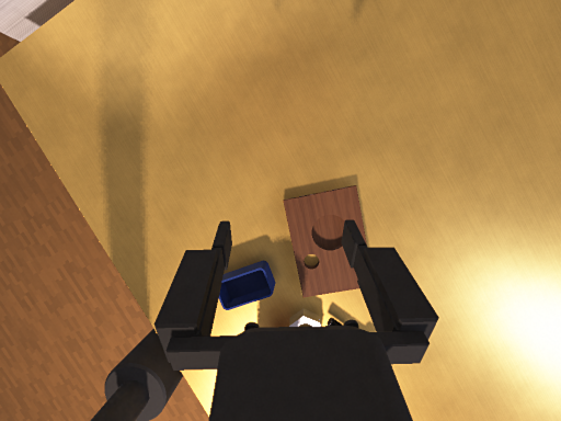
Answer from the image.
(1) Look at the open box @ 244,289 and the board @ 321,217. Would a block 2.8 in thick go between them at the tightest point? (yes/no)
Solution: no
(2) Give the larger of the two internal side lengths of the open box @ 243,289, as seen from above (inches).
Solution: 2.5
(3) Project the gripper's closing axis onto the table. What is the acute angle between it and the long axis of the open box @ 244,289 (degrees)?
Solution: 21
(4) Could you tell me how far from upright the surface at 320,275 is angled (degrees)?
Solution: 90
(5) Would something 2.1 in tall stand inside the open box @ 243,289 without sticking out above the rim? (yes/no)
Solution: no
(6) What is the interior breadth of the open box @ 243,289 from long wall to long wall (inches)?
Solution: 1.3
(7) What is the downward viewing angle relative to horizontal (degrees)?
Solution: 82
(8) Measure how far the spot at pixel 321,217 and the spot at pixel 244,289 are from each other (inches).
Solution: 5.5
